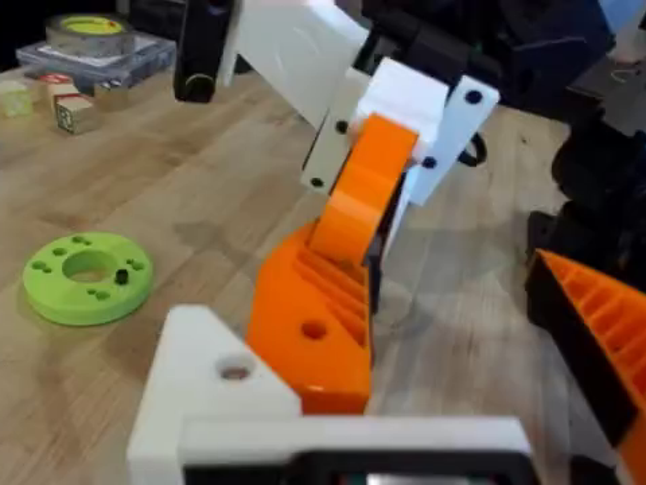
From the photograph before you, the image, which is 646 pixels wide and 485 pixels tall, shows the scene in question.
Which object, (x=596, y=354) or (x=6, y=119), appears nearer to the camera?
(x=596, y=354)

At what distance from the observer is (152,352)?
1.088 ft

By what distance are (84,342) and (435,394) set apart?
9.73 inches

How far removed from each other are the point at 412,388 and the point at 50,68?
59.1cm

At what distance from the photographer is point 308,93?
278mm

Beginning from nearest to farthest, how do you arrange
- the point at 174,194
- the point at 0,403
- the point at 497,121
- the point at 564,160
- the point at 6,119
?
the point at 0,403, the point at 564,160, the point at 174,194, the point at 6,119, the point at 497,121

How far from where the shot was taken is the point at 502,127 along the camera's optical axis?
822 millimetres

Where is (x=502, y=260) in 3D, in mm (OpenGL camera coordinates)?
(182, -19, -506)

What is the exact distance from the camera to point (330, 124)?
0.244 metres

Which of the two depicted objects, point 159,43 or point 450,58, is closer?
point 450,58

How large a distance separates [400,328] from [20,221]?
334 millimetres

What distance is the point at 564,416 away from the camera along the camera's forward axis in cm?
35.9

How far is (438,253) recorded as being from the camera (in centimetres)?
49.3

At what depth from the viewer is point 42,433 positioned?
272mm

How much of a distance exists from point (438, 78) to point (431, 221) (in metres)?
0.331

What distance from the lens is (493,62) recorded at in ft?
0.748

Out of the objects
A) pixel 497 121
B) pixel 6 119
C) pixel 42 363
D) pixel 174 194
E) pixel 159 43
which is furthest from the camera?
pixel 497 121

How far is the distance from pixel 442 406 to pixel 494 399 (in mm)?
44

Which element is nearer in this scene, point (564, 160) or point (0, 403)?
point (0, 403)

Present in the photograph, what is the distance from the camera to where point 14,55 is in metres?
2.261

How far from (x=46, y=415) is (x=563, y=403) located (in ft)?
1.154

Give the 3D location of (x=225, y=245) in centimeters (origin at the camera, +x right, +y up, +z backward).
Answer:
(-8.8, -0.3, -43.8)

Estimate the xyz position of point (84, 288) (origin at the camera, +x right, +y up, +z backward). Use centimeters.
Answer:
(-16.9, -3.3, -33.9)
